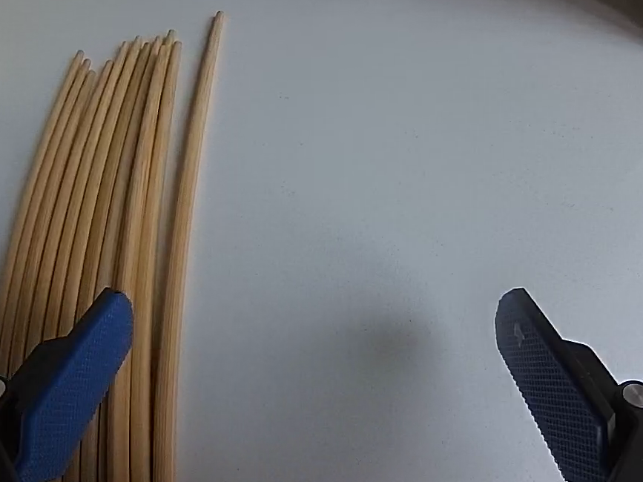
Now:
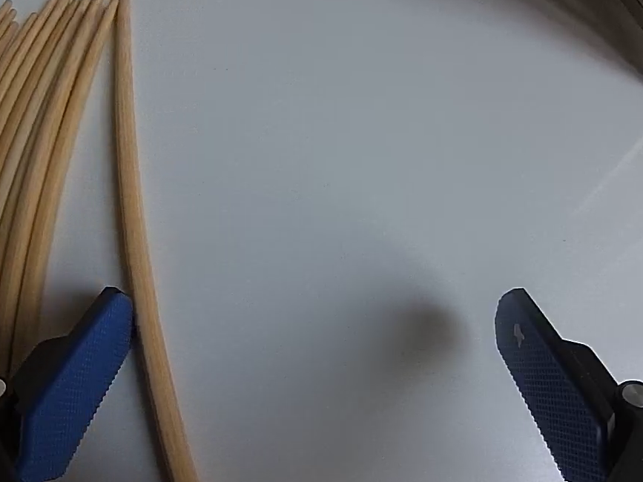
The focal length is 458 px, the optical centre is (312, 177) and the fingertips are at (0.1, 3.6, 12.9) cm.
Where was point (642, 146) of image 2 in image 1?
out of view
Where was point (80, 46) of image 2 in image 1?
[157, 84]
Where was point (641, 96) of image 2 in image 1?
out of view
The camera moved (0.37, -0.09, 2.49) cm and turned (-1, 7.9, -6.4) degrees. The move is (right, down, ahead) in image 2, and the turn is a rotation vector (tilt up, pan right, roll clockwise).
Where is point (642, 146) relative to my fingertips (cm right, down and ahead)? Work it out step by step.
Match in image 1: out of view, so can't triangulate
Depth ≈ 17.0 cm
Right of the camera ≈ 15.1 cm
Down from the camera ≈ -1.4 cm
Offset = (right, down, depth) − fingertips = (15.1, -1.4, 17.0) − (0.1, 3.6, 12.9) = (15.0, -5.0, 4.1) cm
Between the fingers? no
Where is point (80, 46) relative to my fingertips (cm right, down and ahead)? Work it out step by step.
Match in image 1: (157, 84)
Lens distortion: too large to triangulate
Depth ≈ 17.0 cm
Right of the camera ≈ -9.8 cm
Down from the camera ≈ -5.5 cm
Offset = (right, down, depth) − fingertips = (-9.8, -5.5, 17.0) − (0.1, 3.6, 12.9) = (-9.9, -9.1, 4.1) cm
Between the fingers? no
